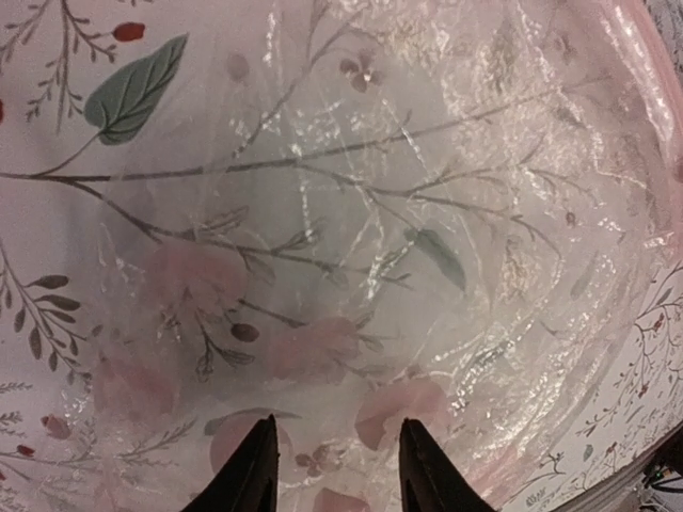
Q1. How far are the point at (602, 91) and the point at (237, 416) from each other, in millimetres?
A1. 189 mm

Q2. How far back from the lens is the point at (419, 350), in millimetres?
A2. 120 mm

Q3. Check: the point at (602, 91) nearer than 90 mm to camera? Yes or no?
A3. no

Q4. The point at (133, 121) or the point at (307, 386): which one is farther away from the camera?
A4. the point at (307, 386)

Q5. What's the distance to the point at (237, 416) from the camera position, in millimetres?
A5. 107 mm

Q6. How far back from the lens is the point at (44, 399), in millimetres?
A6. 86 mm

